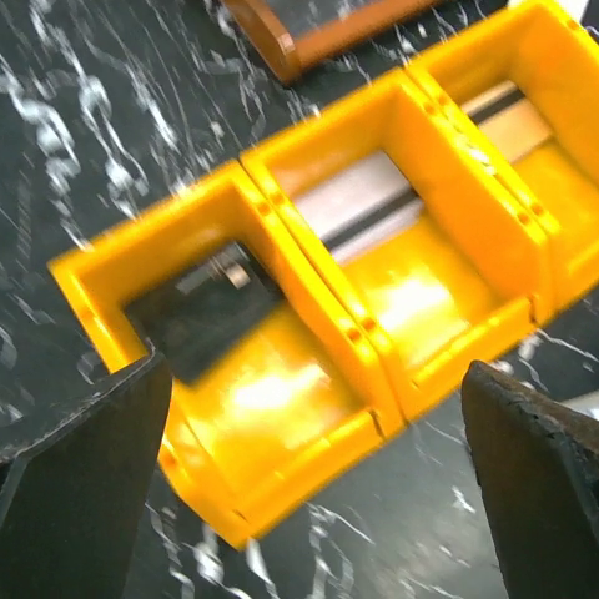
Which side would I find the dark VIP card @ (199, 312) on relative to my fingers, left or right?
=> Left, no doubt.
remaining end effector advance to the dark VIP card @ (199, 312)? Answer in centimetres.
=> About 13.8 centimetres.
